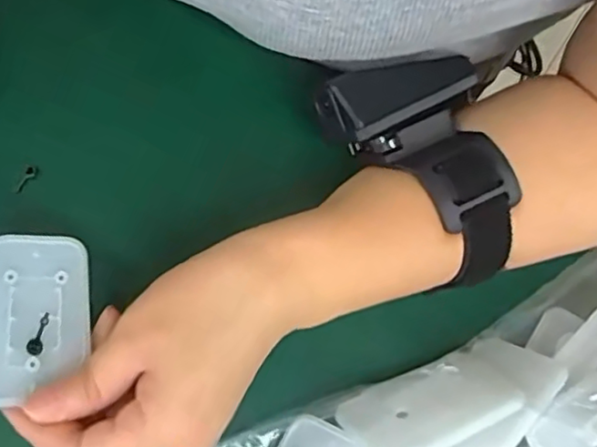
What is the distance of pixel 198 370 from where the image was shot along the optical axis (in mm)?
211

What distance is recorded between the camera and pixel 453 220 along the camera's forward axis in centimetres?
25.1

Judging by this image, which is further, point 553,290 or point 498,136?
point 553,290

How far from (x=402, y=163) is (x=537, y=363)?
4.02 inches

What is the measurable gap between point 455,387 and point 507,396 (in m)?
0.02

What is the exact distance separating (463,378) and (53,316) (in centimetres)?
17.4

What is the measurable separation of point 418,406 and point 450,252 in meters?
0.07

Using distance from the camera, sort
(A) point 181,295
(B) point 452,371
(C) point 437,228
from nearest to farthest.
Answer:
(A) point 181,295
(C) point 437,228
(B) point 452,371

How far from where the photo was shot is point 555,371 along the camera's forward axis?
27.3 cm

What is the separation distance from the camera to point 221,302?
0.22 m

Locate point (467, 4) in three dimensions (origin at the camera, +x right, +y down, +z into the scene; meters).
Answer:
(0.058, -0.078, 0.226)

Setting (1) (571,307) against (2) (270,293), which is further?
(1) (571,307)

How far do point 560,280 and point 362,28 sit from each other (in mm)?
153

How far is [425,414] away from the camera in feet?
0.86

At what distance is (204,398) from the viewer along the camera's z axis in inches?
8.45

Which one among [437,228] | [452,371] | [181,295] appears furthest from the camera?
[452,371]

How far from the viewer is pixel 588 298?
0.30 metres

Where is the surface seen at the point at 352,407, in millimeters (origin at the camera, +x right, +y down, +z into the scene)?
(22, 80, 275)

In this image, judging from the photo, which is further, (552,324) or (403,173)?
(552,324)

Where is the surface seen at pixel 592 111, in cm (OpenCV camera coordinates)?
(11.7, -4.6, 27.0)

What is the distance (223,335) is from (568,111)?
0.17 meters

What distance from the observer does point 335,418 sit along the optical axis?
0.889 ft

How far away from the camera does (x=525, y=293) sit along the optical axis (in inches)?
11.72
